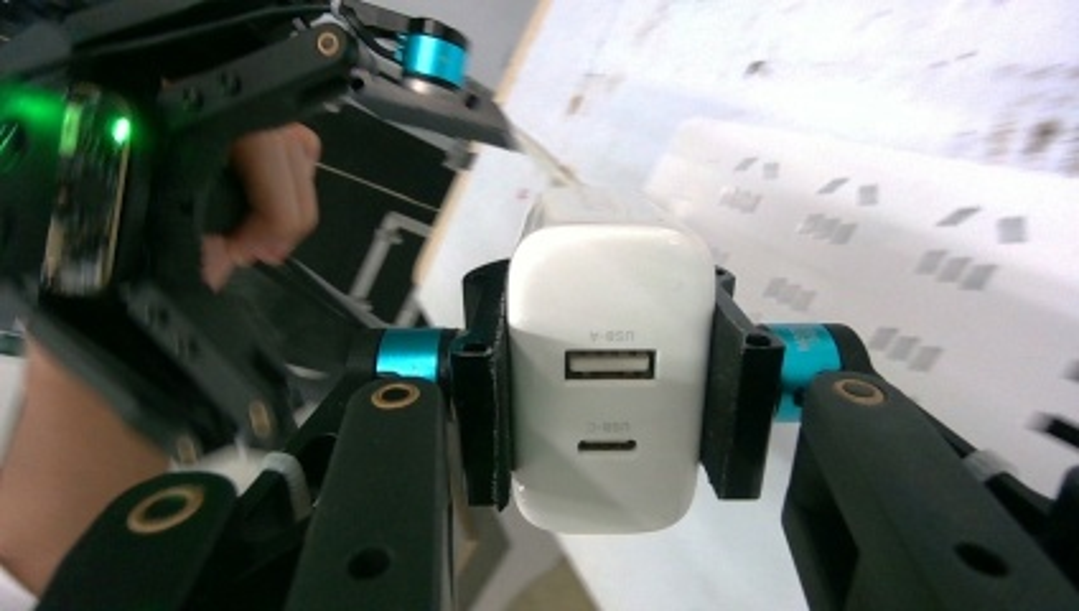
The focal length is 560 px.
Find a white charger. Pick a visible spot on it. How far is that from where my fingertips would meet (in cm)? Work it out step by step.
Where the fingertips would meet: pixel (582, 337), depth ≈ 11.2 cm
White charger: pixel (612, 273), depth ≈ 8.5 cm
Ahead = object depth - fingertip depth = 8.5 - 11.2 = -2.7 cm
Right of the fingertips ≈ 0.2 cm
Down from the fingertips ≈ -1.1 cm
Total distance = √(ahead² + right² + down²) = √((-2.7)² + 0.2² + (-1.1)²) = 2.9 cm
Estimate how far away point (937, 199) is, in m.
0.159
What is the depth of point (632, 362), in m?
0.089
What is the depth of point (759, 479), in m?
0.087
